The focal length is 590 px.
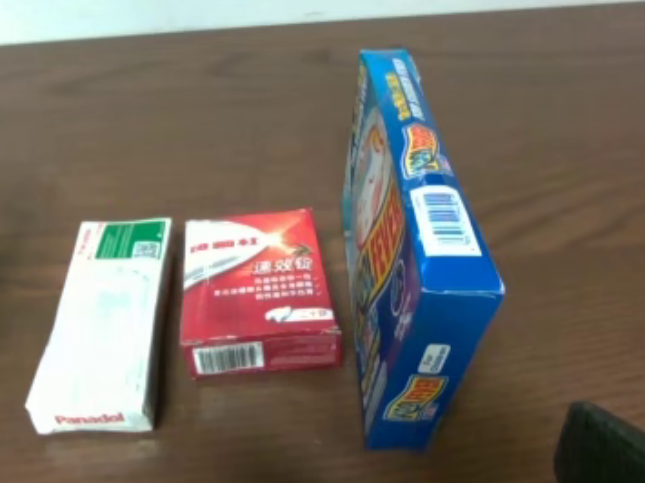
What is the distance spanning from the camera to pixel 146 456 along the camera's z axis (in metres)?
0.245

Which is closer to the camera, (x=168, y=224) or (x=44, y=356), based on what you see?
(x=44, y=356)

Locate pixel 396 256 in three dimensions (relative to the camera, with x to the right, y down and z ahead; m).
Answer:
(0.026, 0.005, 0.217)

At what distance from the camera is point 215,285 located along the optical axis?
27.6 centimetres

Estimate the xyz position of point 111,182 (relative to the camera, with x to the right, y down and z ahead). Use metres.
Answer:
(-0.143, -0.040, 0.387)

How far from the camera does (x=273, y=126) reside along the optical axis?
1.446ft

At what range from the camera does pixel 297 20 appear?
23.05 inches

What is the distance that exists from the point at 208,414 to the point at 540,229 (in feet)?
0.725

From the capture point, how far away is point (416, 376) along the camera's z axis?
0.702 ft

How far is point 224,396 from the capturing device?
268 mm

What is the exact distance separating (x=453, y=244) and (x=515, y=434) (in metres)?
0.112

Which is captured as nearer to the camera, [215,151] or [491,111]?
[215,151]

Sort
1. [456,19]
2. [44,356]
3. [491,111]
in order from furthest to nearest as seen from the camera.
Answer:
1. [456,19]
2. [491,111]
3. [44,356]

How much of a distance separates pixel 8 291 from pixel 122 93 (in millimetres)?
225

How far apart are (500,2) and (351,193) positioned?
38.6cm

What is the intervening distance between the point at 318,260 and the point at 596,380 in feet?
0.454

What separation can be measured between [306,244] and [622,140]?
0.269m

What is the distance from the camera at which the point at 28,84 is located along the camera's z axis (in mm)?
488

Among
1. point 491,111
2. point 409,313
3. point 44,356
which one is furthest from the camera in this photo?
point 491,111

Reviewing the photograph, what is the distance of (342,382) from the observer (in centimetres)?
27.7

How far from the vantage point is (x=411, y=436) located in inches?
9.62

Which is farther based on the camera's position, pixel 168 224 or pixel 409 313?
pixel 168 224

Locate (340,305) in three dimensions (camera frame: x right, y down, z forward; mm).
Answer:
(9, 34, 312)
